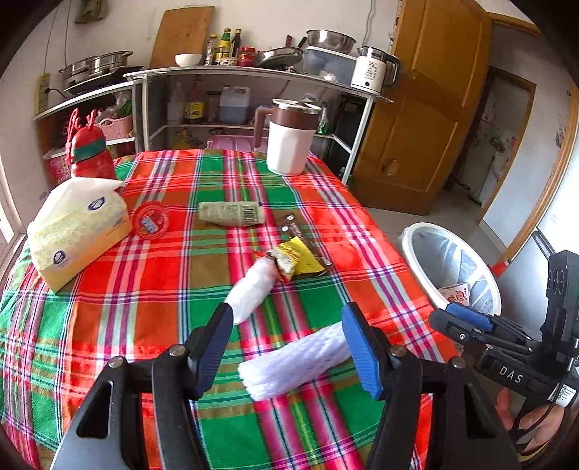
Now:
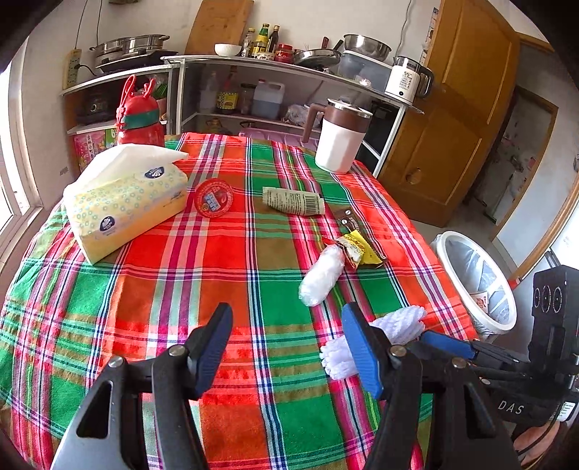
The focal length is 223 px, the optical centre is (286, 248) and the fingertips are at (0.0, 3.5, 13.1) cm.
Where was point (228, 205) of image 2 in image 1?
[166, 225]
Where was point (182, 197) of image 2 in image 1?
[124, 223]
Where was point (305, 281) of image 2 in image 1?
[229, 298]
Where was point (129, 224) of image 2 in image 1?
[78, 255]
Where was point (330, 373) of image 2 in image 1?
[254, 392]
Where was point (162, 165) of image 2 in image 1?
[103, 195]
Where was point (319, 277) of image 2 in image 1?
[242, 293]
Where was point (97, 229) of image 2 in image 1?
[52, 263]
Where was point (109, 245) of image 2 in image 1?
[64, 275]
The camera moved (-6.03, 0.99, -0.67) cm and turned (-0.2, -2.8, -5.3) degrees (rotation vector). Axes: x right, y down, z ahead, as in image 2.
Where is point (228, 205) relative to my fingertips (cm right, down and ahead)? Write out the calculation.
Match in image 1: (166, 225)
Lens distortion: too large to triangulate
Estimated depth ≈ 24.7 cm
Right of the camera ≈ -6.6 cm
Down from the camera ≈ -5.0 cm
Offset = (right, down, depth) - fingertips = (-6.6, -5.0, 24.7) - (0.0, 3.5, 13.1) = (-6.6, -8.5, 11.6) cm
If I closed now, would that point be between the fingertips? no
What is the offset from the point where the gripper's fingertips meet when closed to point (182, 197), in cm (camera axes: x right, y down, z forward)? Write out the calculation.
Match in image 1: (124, 223)
Lens distortion: too large to triangulate
Estimated depth ≈ 22.8 cm
Right of the camera ≈ -11.8 cm
Down from the camera ≈ -5.7 cm
Offset = (right, down, depth) - fingertips = (-11.8, -5.7, 22.8) - (0.0, 3.5, 13.1) = (-11.8, -9.2, 9.7) cm
If I closed now, would that point be between the fingertips? no
